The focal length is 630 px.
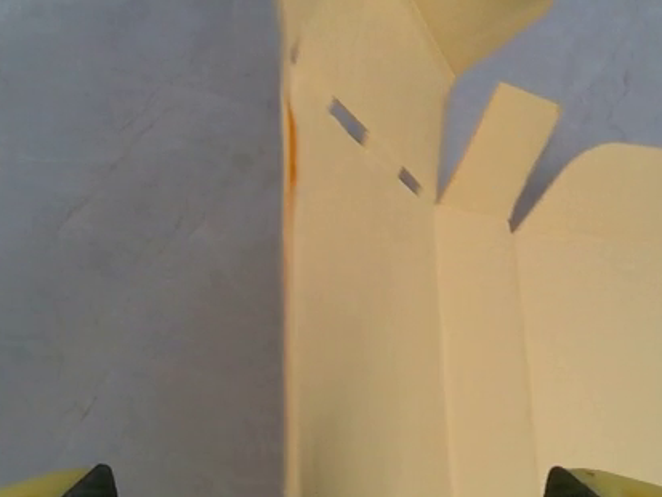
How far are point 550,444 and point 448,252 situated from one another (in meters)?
0.077

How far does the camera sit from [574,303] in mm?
246

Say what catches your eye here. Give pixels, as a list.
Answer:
- paper box [367, 408]

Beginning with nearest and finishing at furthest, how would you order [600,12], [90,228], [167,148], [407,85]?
[407,85], [90,228], [167,148], [600,12]

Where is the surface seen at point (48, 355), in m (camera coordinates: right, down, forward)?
(-0.087, 0.033, 0.193)

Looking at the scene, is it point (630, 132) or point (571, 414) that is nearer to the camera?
point (571, 414)

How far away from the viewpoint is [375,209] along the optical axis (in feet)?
0.558

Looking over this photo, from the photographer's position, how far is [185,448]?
0.634ft

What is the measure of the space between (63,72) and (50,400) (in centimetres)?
12.2

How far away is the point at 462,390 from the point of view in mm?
217

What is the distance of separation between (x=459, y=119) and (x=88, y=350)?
7.21 inches

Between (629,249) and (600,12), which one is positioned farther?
(600,12)

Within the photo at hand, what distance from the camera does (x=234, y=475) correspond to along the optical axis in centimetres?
19.4

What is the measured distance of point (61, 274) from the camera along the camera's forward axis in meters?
0.204

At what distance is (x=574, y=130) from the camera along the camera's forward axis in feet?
0.992

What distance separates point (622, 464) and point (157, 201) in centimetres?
19.3

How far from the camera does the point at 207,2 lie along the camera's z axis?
270 millimetres

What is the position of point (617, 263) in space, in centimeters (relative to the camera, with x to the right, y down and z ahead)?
(11.8, 0.6, 25.8)
